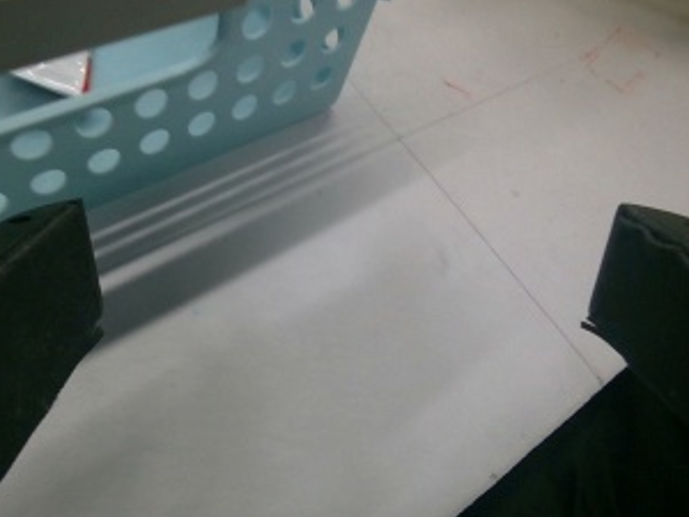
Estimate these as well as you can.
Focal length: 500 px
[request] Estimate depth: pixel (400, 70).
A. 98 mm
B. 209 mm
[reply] B
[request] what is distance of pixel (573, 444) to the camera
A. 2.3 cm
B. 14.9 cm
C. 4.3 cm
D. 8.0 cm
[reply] B
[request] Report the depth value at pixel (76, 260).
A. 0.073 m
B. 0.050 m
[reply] A
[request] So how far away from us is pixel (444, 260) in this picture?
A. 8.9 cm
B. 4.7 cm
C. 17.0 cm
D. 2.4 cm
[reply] C
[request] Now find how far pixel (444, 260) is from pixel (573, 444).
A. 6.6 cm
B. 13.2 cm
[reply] A
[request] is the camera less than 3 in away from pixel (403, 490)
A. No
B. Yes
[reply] A
